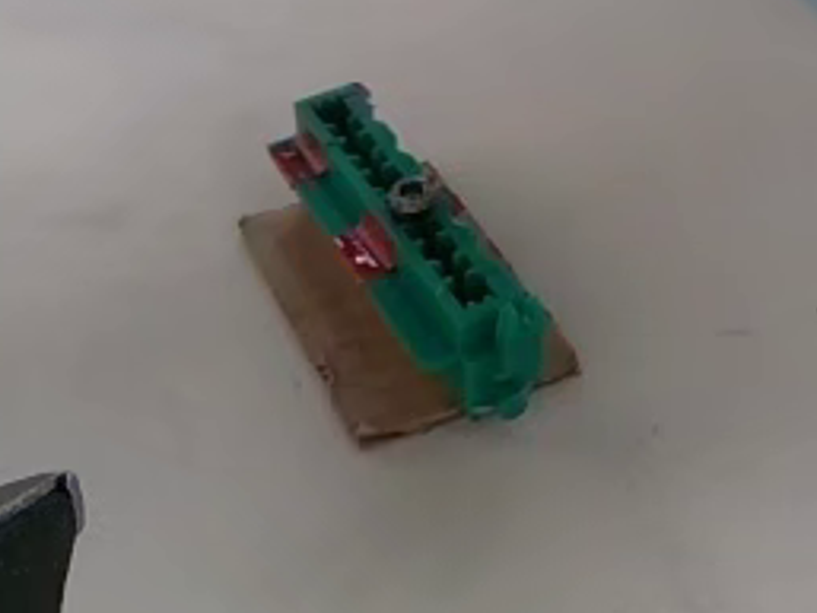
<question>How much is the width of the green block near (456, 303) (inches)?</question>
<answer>0.5 inches.</answer>
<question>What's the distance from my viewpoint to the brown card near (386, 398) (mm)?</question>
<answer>141 millimetres.</answer>
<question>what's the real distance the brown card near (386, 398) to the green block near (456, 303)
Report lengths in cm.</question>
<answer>1.5 centimetres.</answer>
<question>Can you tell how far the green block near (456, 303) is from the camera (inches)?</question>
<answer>5.2 inches.</answer>
